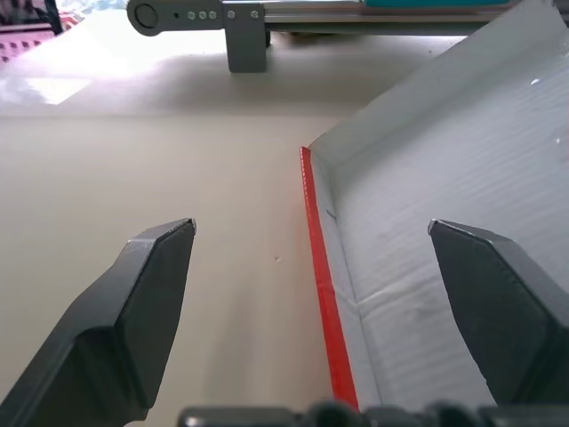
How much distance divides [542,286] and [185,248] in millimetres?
82

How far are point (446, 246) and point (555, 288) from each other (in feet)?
0.10

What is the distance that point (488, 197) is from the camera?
14.5 centimetres

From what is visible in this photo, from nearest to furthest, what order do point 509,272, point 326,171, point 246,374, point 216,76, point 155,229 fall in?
point 509,272 < point 155,229 < point 246,374 < point 326,171 < point 216,76

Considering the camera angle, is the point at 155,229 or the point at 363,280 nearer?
the point at 155,229

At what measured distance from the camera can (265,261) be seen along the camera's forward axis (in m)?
0.17

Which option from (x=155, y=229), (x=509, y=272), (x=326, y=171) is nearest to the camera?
(x=509, y=272)

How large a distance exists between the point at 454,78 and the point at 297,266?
13.7 cm

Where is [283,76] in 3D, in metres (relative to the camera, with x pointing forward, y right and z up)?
(0.349, -0.001, 0.137)

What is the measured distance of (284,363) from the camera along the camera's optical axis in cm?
13.4

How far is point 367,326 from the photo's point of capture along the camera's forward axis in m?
0.14

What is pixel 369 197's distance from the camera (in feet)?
0.63

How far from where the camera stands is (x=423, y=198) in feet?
0.55

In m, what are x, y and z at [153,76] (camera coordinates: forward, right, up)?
(0.361, -0.135, 0.142)

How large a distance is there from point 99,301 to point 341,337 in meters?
0.09

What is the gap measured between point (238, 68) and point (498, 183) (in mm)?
287

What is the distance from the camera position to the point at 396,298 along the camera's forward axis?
142 mm

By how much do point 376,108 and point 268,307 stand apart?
0.14 meters

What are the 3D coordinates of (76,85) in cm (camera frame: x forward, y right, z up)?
(34.8, -20.8, 12.9)

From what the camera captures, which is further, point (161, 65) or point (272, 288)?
point (161, 65)

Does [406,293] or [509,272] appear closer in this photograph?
[509,272]

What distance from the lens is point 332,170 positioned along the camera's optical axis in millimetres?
228

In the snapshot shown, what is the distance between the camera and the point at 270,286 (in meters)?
0.16
